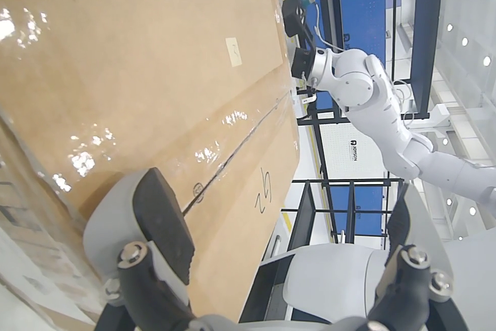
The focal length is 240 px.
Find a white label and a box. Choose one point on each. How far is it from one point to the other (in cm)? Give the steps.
White label: pixel (232, 44), depth ~ 18.3 cm
Box: pixel (110, 65), depth ~ 9.4 cm
Difference in the image plane ~ 6.4 cm
Depth difference = 18.3 - 9.4 = 8.9 cm
Distance = sqrt(difference in the image plane**2 + depth difference**2) = sqrt(6.4**2 + 8.9**2) = 11.0 cm
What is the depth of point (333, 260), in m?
0.558
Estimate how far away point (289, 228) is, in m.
2.666
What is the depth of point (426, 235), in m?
0.090
